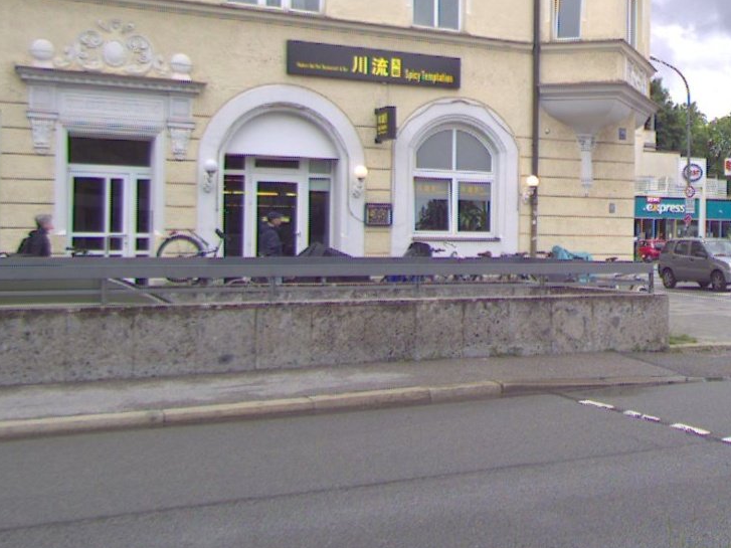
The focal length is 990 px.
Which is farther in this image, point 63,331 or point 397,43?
point 397,43

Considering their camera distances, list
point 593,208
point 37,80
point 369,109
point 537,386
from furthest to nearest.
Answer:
point 593,208
point 369,109
point 37,80
point 537,386

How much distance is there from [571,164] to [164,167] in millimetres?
8316

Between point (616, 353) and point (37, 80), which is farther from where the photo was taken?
point (37, 80)

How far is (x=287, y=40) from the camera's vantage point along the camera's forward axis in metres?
19.3

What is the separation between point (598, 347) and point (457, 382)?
9.58 ft

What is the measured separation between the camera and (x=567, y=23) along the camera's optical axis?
23850 mm

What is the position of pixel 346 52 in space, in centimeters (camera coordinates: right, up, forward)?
(-32, 411, 1954)

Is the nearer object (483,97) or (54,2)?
(54,2)

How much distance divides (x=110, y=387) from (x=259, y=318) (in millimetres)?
1707

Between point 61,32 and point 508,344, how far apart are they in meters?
10.4

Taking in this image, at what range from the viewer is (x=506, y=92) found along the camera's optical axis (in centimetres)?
2081

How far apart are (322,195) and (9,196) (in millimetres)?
5410

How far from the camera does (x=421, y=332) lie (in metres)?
11.5

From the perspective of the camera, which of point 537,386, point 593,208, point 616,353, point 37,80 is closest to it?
point 537,386

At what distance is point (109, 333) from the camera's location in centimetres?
1054

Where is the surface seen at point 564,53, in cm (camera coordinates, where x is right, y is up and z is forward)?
(417, 450, 2054)

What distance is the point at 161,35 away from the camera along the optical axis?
1871 cm

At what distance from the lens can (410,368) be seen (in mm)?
10490

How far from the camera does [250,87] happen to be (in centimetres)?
1920

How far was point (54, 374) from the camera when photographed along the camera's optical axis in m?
10.4

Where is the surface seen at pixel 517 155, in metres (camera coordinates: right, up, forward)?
(3.21, 2.42, 20.90)

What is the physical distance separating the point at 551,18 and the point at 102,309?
13544mm
